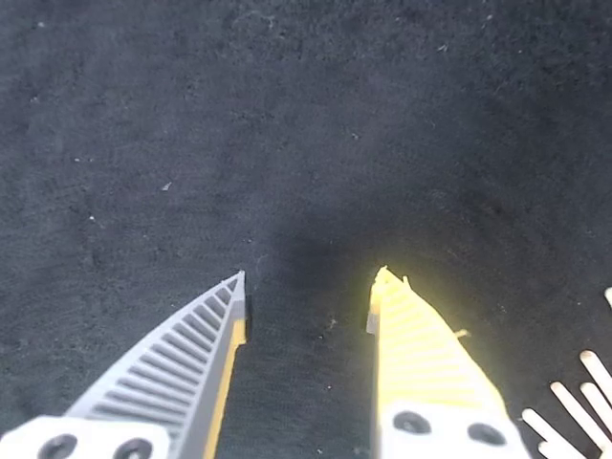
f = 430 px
Query: Tell me how far into the scene pixel <139, 14> sits, measured from the camera. Answer in centimeters.
Result: around 11.7 centimetres
Query: Find the distance between pixel <510, 198> and the camera. Answer in centimeters.
Result: around 14.2 centimetres
Query: Tell me if pixel <314, 398> is nearer to the camera than 8 centimetres. Return a boolean.
Result: false
Query: Looking at this photo, what's the depth of pixel <446, 251> in centimeters?
Result: around 14.8 centimetres
Query: Determine whether pixel <268, 379> or pixel <490, 430> is closer to the camera.
Result: pixel <490, 430>
Query: Pixel <223, 32> — depth in centimeters?
Result: around 11.9 centimetres
Query: How far would I have to move to get from pixel <139, 14> to pixel <314, 398> in a straight line in centimeters?
Result: around 14.2 centimetres
